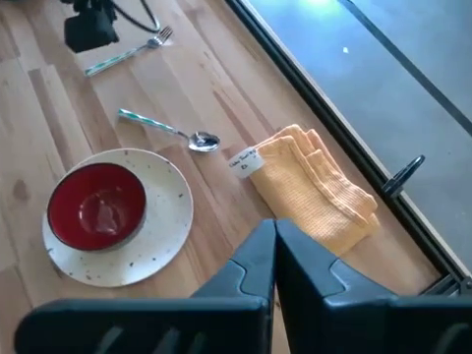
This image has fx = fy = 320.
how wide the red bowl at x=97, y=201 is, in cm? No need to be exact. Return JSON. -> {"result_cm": 11}
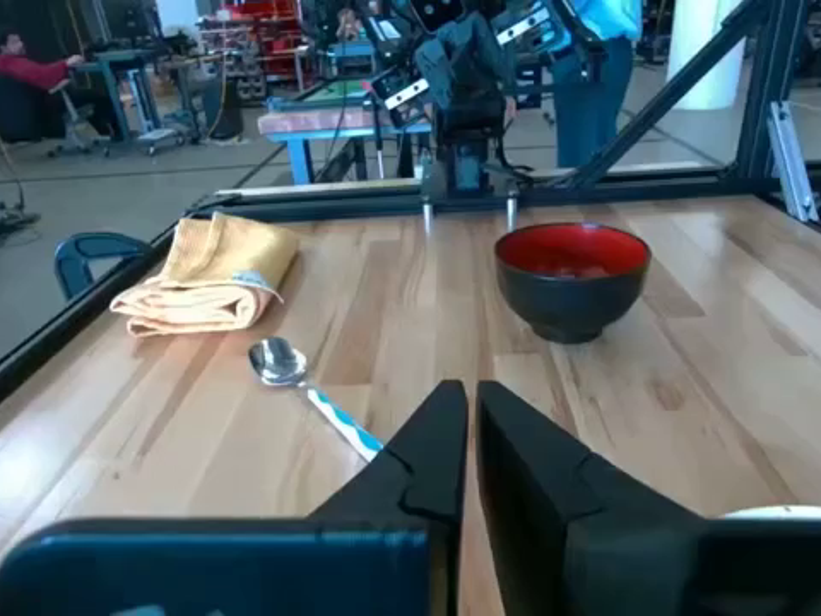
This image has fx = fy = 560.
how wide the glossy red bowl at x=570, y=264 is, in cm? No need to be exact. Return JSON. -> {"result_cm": 10}
